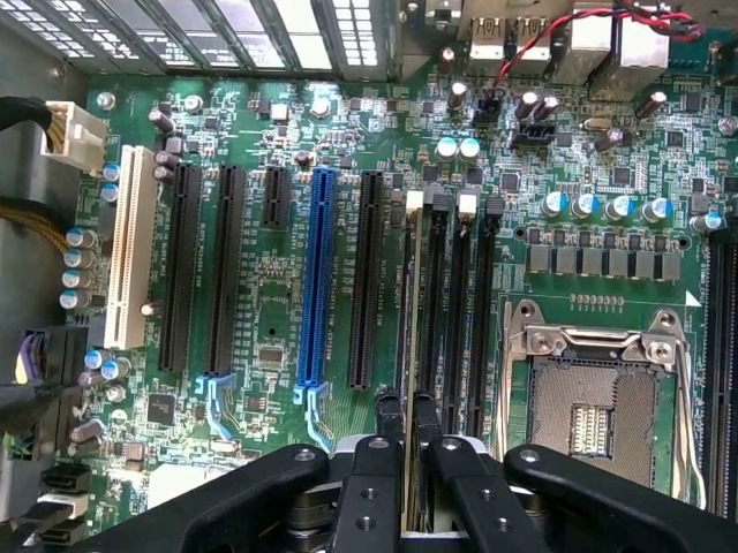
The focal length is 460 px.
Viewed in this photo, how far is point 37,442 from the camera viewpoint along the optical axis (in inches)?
6.98

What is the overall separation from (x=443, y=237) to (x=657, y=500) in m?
0.122

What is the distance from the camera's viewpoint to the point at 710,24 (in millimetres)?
173

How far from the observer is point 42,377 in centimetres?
16.2

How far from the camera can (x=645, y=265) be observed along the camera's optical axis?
0.179 meters

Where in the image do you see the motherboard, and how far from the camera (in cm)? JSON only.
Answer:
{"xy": [266, 347], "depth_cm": 19.6}

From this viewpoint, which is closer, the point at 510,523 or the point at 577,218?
the point at 510,523

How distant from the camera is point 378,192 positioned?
0.620 ft

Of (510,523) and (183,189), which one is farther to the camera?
(183,189)

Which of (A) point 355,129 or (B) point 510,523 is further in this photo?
(A) point 355,129

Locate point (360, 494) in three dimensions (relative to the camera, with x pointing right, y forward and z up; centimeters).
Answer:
(-0.1, 8.5, -4.0)

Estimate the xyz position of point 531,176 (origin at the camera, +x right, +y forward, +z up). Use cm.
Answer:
(6.9, 19.1, 4.4)

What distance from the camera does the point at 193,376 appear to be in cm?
19.8

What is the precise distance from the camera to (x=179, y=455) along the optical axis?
0.197 metres

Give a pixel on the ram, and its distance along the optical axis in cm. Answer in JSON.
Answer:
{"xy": [412, 300], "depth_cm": 18.9}

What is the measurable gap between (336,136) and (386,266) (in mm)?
62

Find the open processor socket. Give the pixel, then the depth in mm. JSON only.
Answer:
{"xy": [600, 393], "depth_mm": 182}

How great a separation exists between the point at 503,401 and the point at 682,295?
8.5cm

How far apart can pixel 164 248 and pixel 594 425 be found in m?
0.197

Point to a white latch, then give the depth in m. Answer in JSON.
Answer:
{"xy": [415, 199], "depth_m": 0.177}

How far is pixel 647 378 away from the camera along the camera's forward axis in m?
0.181
